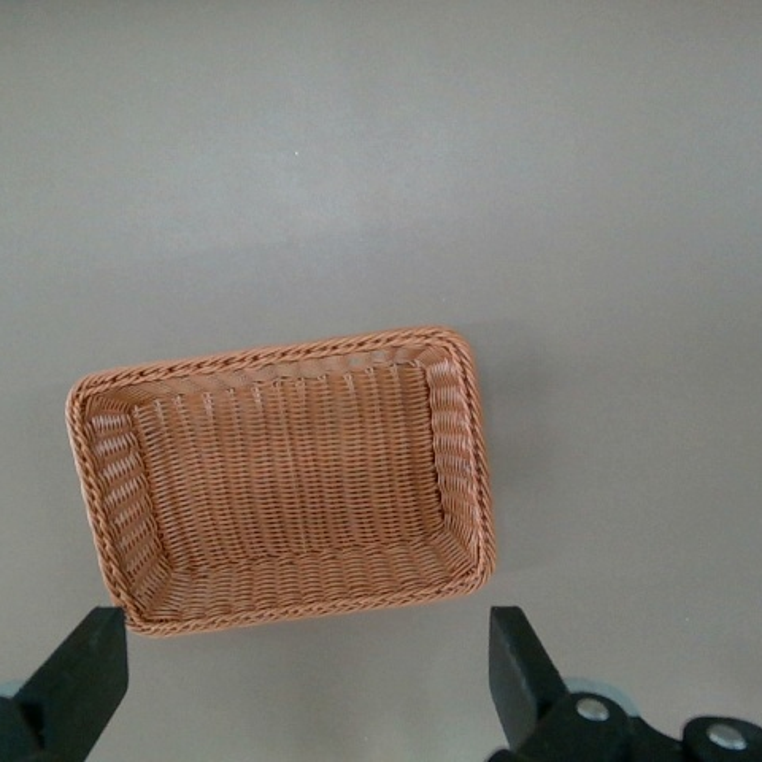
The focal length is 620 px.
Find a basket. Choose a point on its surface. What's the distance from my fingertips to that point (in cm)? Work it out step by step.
Where the fingertips would meet: pixel (309, 620), depth ≈ 16.4 cm
Basket: pixel (299, 480), depth ≈ 57.9 cm
Forward = object depth − fingertip depth = 57.9 − 16.4 = 41.5 cm
Right of the fingertips ≈ -3.5 cm
Down from the fingertips ≈ 2.5 cm
Straight-line distance = √(forward² + right² + down²) = √(41.5² + (-3.5)² + 2.5²) = 41.7 cm
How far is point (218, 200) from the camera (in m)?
0.541
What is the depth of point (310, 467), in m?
0.578
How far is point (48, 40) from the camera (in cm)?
51.6
